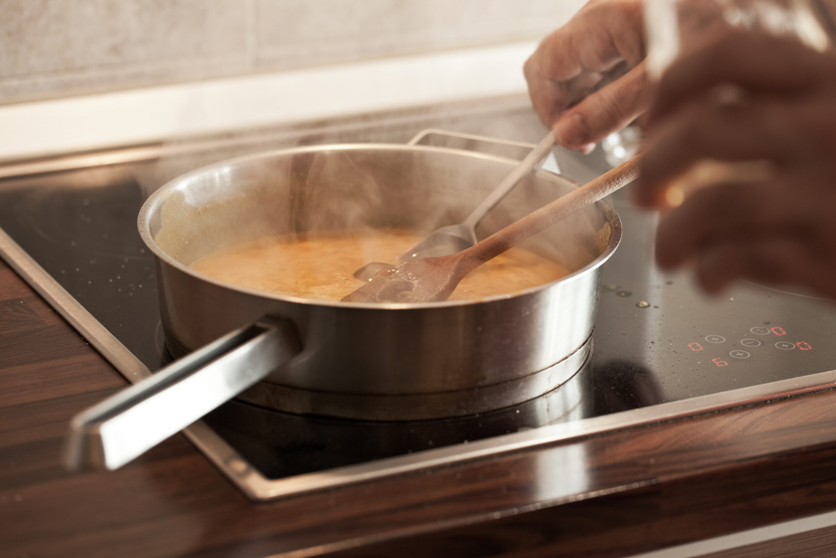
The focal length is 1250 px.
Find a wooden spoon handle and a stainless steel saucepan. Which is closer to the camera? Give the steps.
Wooden spoon handle: pixel (548, 215), depth ~ 67.6 cm
Stainless steel saucepan: pixel (350, 334), depth ~ 57.5 cm
Compare the depths: 57.5 < 67.6
Closer: stainless steel saucepan
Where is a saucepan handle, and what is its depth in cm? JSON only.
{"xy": [178, 396], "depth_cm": 51.3}
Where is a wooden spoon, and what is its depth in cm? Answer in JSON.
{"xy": [471, 258], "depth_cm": 69.9}
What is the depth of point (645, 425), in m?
0.599
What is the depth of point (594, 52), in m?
0.783
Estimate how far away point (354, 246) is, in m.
0.832
